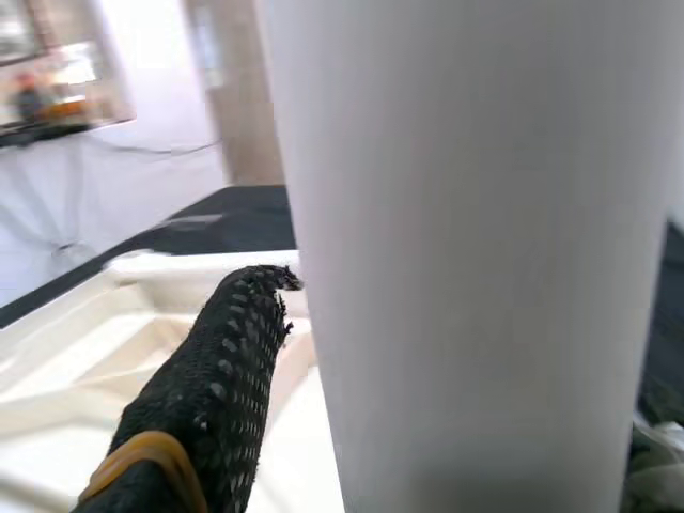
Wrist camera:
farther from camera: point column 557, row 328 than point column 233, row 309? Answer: No.
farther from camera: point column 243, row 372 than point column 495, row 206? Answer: Yes.
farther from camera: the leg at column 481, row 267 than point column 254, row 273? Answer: No.
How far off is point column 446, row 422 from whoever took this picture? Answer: 0.06 metres.
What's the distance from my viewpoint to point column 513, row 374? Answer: 0.06 metres.
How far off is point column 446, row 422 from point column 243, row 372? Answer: 0.03 metres.
